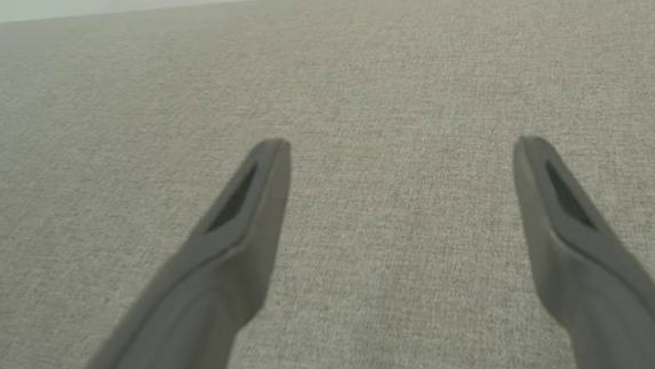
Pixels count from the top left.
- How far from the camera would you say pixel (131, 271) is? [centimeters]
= 21.4
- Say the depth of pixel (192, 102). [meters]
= 0.288
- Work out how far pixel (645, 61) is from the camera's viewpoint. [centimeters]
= 22.0
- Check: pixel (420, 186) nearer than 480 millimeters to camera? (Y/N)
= Y
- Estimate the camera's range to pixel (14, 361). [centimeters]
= 20.3
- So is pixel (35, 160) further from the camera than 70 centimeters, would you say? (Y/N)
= N
